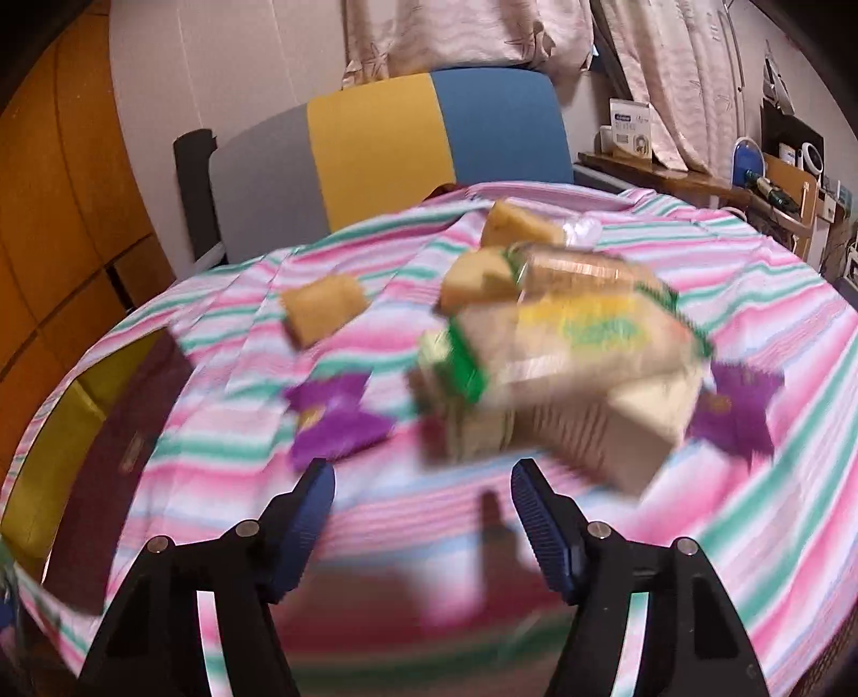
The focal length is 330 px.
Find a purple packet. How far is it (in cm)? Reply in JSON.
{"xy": [335, 427], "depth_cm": 15.3}
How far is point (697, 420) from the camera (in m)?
0.136
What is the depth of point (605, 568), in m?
0.058
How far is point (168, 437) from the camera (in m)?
0.208
